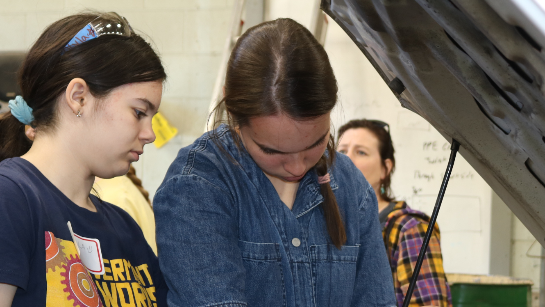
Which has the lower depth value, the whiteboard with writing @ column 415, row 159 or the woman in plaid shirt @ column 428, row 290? The woman in plaid shirt.
